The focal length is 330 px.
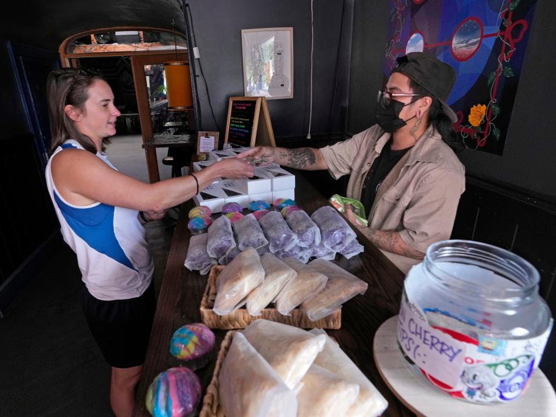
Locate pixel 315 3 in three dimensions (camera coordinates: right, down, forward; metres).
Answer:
(0.37, -2.07, 3.38)

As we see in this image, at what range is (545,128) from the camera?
66.6 inches

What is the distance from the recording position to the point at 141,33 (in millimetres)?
10012

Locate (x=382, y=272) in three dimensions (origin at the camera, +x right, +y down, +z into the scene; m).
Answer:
(0.37, 0.23, 1.20)

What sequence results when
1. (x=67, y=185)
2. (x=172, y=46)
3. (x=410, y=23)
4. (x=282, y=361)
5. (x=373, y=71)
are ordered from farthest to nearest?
(x=172, y=46) → (x=373, y=71) → (x=410, y=23) → (x=67, y=185) → (x=282, y=361)

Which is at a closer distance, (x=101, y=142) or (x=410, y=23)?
(x=101, y=142)

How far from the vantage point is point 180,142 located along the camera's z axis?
4.70 meters

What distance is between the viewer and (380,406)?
0.60m

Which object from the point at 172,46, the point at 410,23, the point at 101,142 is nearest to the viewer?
the point at 101,142

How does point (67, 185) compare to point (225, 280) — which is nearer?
point (225, 280)

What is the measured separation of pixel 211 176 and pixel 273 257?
665mm

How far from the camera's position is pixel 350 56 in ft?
11.9

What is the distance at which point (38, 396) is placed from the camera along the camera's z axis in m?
2.13

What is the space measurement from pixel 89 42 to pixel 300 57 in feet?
32.3

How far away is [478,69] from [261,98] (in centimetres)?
172

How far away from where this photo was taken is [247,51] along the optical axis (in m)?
3.41

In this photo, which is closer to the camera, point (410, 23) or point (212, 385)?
point (212, 385)

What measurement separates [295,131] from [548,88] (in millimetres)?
2419

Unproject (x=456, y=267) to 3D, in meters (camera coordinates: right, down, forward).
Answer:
(0.42, 0.14, 0.78)

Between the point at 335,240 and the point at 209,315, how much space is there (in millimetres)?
595

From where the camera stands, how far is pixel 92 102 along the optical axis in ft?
4.72

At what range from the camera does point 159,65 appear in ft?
46.3

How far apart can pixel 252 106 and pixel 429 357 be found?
2.87 metres
